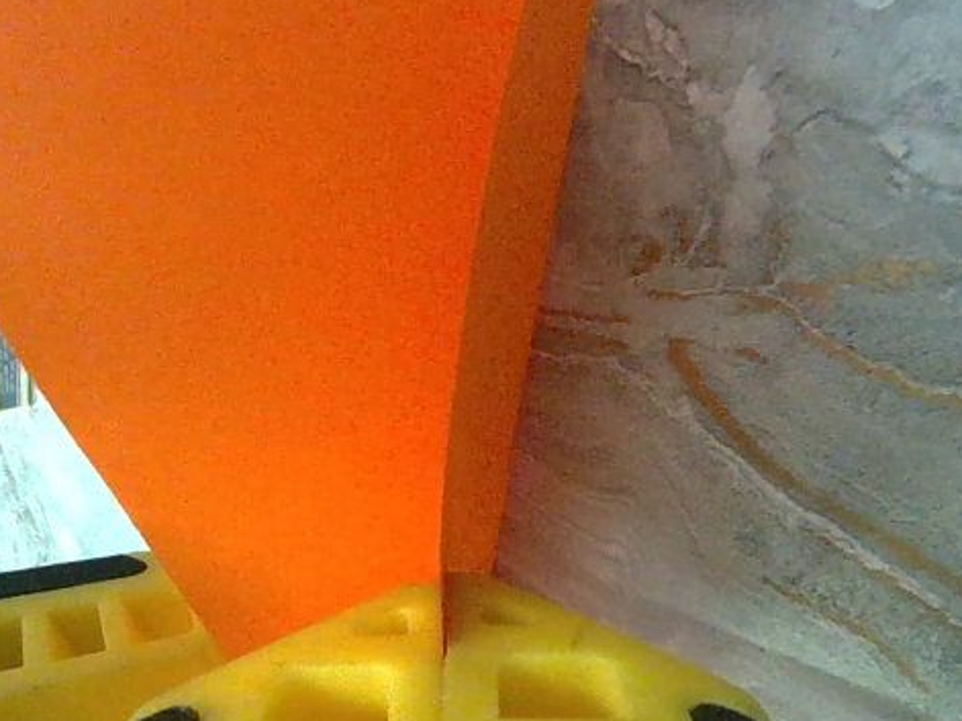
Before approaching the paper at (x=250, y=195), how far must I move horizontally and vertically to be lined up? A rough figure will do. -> Left: 2cm, up: 4cm
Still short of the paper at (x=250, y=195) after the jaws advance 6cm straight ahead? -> No
